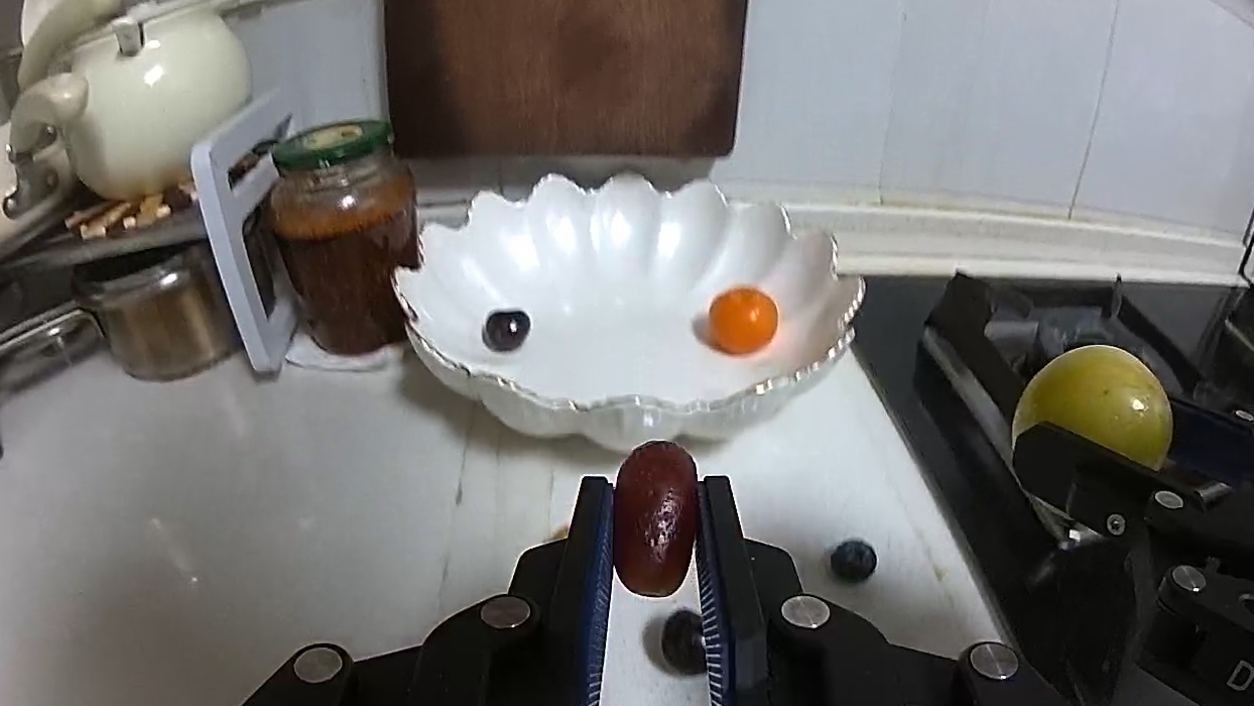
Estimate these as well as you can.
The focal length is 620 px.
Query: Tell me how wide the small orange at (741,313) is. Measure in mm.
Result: 43 mm.
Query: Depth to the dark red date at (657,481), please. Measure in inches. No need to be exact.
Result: 5 in.
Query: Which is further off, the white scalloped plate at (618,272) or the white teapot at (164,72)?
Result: The white scalloped plate.
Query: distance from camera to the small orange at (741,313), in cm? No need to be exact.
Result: 39 cm.
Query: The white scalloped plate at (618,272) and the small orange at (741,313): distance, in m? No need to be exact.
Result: 0.13 m.
